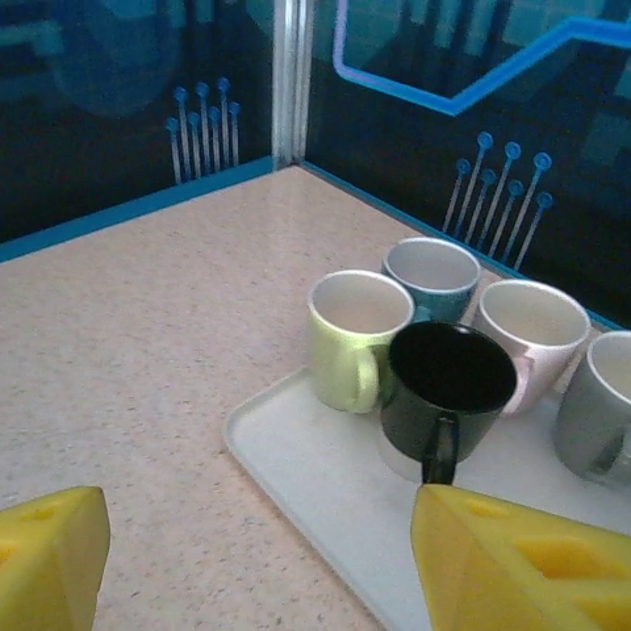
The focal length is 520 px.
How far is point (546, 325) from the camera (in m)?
0.413
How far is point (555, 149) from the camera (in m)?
0.548
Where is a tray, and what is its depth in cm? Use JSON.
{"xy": [312, 456], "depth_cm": 41.9}
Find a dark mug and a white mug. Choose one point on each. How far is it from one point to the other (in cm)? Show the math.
Dark mug: pixel (455, 380), depth ≈ 38.9 cm
White mug: pixel (537, 322), depth ≈ 41.8 cm
Gap in the image plane ≈ 9.0 cm
Depth gap = 41.8 - 38.9 = 2.9 cm
Total distance = √(gap in the image plane² + depth gap²) = √(9.0² + 2.9²) = 9.5 cm
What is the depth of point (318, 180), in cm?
80.0
